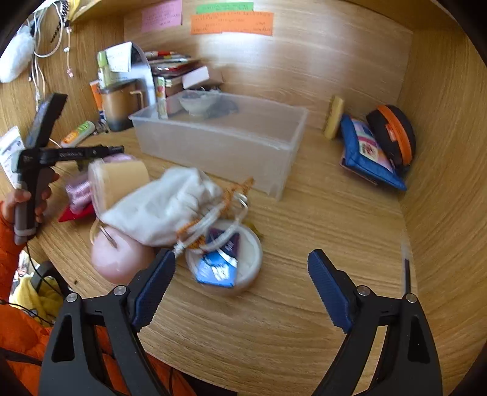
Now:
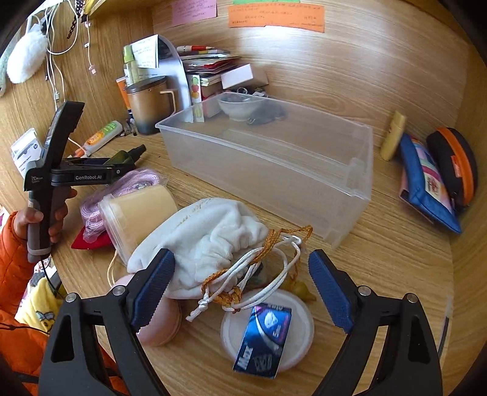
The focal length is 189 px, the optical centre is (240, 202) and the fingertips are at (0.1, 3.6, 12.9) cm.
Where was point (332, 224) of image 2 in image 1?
[273, 180]
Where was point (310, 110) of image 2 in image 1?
[255, 101]
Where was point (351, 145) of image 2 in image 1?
[290, 126]
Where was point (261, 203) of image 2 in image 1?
[215, 171]
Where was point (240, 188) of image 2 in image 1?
[198, 163]
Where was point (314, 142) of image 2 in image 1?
[261, 127]
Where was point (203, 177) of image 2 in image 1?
[168, 157]
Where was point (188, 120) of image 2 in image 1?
[154, 117]
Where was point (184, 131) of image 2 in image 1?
[153, 120]
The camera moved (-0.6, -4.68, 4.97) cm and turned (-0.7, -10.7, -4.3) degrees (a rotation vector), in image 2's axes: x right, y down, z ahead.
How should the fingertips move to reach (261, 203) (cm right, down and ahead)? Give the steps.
In image 1: (215, 171)
Lens distortion: small
Corrected for the turn = (215, 171) rotated by (0.7, 10.7, 4.3) degrees = (253, 168)
Disparity in y = 168 - 203 = -35 px
Pixels from centre = 168 - 202 = -34 px
Depth = (focal length · move down - pixels from centre · move ahead) / disparity = (189 · (-4.68) - (-34) · 4.97) / (-35) = (-884.52 - (-168.98)) / (-35) = -715.54 / (-35) = 20.4 cm
Right of the camera = (x - centre x) · depth / focal length = (261 - 240) · 20.4 / 189 = 2.3 cm
Down from the camera = (y - centre y) · depth / focal length = (203 - 202) · 20.4 / 189 = 0.1 cm
From the fingertips = (right, down, depth) - fingertips = (2.3, 0.1, 20.4) - (0.1, 3.6, 12.9) = (2.2, -3.5, 7.5) cm
Between the fingers? no
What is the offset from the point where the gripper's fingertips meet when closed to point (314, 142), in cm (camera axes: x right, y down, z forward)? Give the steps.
In image 1: (261, 127)
Lens distortion: small
Corrected for the turn = (261, 127) rotated by (0.7, 10.7, 4.3) degrees = (304, 124)
Disparity in y = 124 - 142 = -18 px
Pixels from centre = 124 - 202 = -78 px
Depth = (focal length · move down - pixels from centre · move ahead) / disparity = (189 · (-4.68) - (-78) · 4.97) / (-18) = (-884.52 - (-387.66)) / (-18) = -496.86 / (-18) = 27.6 cm
Right of the camera ≈ 12.0 cm
Down from the camera ≈ -9.7 cm
From the fingertips = (right, down, depth) - fingertips = (12.0, -9.7, 27.6) - (0.1, 3.6, 12.9) = (11.9, -13.3, 14.7) cm
Between the fingers? no
